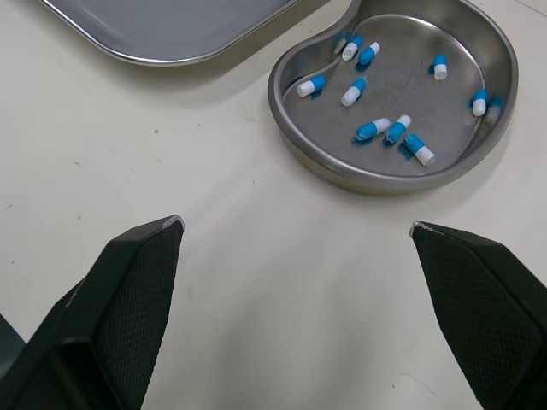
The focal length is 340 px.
Let me check the distance from the spot at pixel (311, 292) to the spot at pixel (271, 385).
1. 7.3 cm
2. 4.1 cm
2
Taking 30 cm as the threshold, is the spot at pixel (311, 292) beyond it from the camera?
1. Yes
2. No
2
How far does the spot at pixel (494, 80) sit from the spot at pixel (402, 156)?
1. 4.9 cm
2. 32.7 cm
3. 9.2 cm
4. 17.3 cm
3
I'm trying to tell which is farther from the camera, the spot at pixel (374, 72) or the spot at pixel (271, 385).
1. the spot at pixel (271, 385)
2. the spot at pixel (374, 72)
2
Can you see whether the spot at pixel (125, 272) or the spot at pixel (402, 156) is farther from the camera?
1. the spot at pixel (402, 156)
2. the spot at pixel (125, 272)
1
What depth does the camera see the spot at pixel (349, 160) at?
1. 18.1 cm
2. 9.9 cm
1
Tell me the distance from the viewpoint to the spot at pixel (494, 80).
1. 10.0 cm
2. 21.1 cm
3. 4.7 cm
4. 2.2 cm
2
